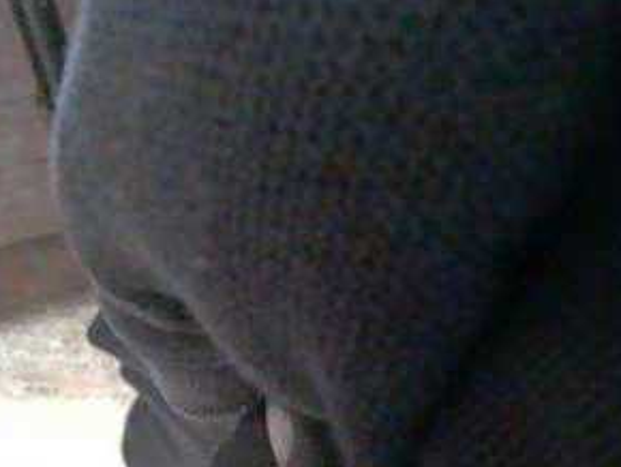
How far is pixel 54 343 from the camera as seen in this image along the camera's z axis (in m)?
0.91

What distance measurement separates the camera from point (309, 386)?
60 mm

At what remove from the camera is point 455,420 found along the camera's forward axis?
0.05 metres

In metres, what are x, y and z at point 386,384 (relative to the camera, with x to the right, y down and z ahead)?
(0.005, 0.010, 0.054)

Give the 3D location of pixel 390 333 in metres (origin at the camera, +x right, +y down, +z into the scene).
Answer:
(0.005, 0.006, 0.053)

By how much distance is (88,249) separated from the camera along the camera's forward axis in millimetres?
80

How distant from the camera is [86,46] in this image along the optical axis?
0.214 ft

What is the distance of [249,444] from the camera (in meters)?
0.13

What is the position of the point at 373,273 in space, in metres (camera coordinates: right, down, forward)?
(0.004, 0.002, 0.052)

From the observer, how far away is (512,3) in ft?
0.16

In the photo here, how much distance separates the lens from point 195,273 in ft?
0.20

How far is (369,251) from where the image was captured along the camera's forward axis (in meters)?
0.05

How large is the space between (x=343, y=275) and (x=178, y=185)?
0.01 meters
